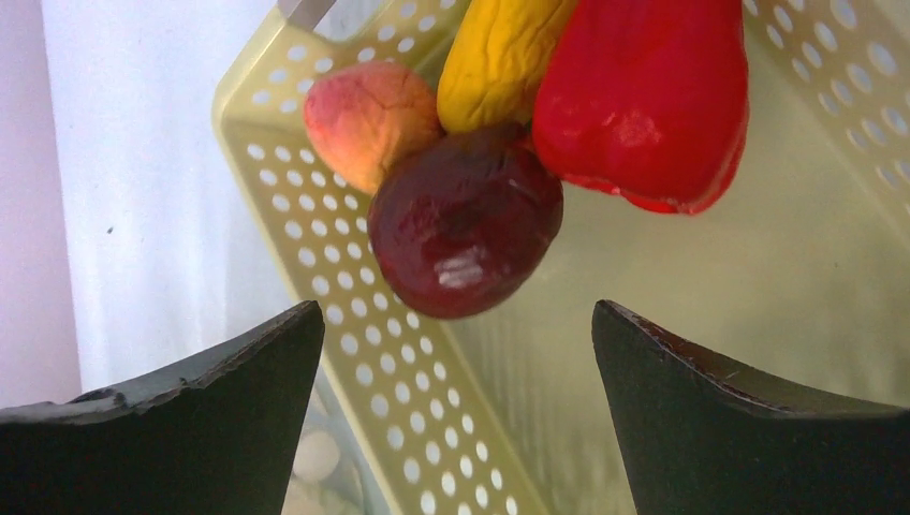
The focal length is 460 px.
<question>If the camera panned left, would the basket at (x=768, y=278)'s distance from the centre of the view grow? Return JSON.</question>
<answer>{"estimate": "yes"}</answer>
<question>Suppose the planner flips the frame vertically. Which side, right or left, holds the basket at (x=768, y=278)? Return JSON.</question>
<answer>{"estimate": "right"}</answer>
